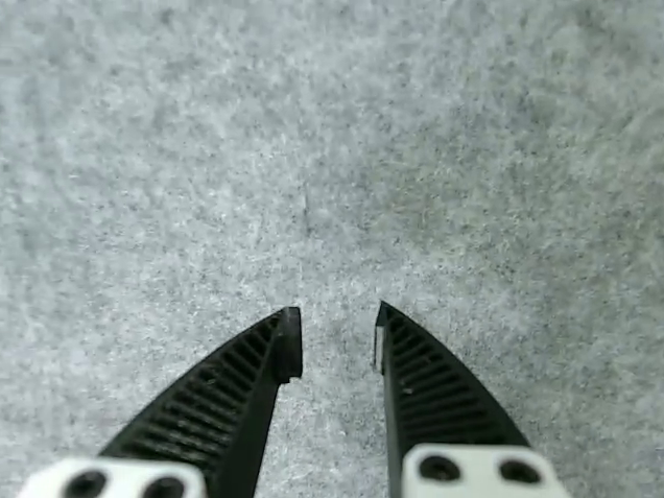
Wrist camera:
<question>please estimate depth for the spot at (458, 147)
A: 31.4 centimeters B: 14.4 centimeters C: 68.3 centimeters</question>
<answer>B</answer>
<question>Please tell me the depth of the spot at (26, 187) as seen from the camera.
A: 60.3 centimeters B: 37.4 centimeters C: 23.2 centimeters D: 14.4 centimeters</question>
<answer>D</answer>
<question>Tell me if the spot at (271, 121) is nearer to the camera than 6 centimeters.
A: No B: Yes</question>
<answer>A</answer>
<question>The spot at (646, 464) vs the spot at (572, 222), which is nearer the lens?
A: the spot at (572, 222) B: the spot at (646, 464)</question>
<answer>A</answer>
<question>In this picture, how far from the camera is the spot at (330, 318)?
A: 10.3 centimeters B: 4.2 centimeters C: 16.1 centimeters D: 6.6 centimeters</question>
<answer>C</answer>
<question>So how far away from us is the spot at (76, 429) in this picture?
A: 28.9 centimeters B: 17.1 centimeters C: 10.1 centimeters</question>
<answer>B</answer>
